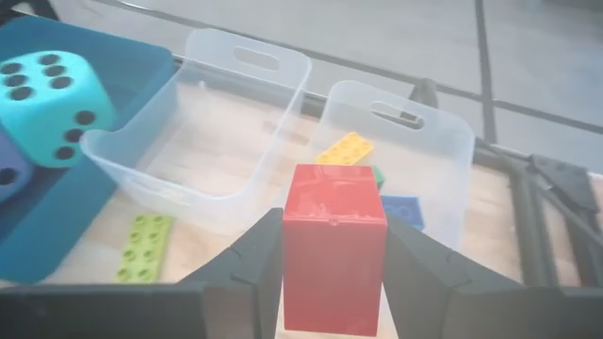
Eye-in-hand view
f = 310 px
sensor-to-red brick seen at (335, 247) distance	0.091 m
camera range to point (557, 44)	2.325 m
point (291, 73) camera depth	0.354 m
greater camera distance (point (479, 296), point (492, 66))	point (492, 66)
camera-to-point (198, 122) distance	0.365 m
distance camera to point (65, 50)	0.355 m
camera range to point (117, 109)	0.357 m
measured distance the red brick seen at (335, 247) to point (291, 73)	0.297 m
